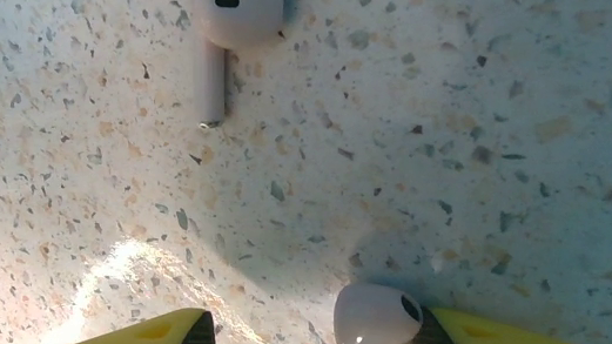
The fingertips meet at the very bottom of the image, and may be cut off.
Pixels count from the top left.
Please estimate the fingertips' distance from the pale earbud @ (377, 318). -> It's 1.6 centimetres.
